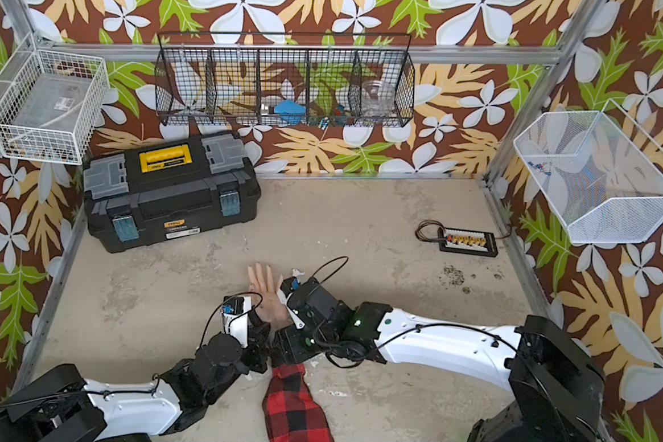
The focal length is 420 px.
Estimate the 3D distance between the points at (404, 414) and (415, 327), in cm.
36.6
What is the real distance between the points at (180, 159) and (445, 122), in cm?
71.3
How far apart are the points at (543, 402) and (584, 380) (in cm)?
8.1
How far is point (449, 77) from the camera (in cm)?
101.6
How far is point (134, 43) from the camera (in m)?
0.95
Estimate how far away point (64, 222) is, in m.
1.12
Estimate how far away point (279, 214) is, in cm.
115.7
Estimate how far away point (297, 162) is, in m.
1.24
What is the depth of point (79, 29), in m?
0.92
